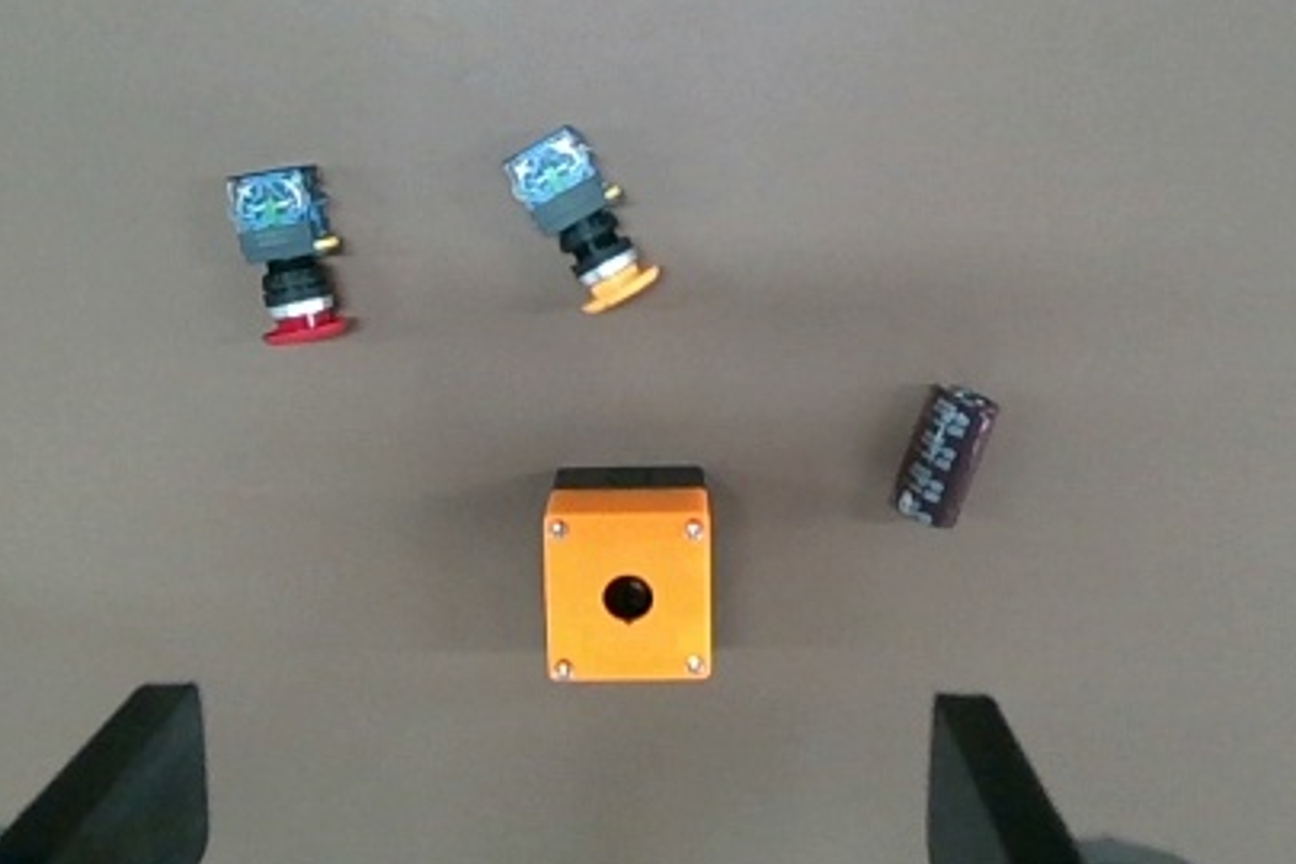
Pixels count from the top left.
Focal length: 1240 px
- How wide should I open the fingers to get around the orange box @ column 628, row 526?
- My estimate is 72 mm.
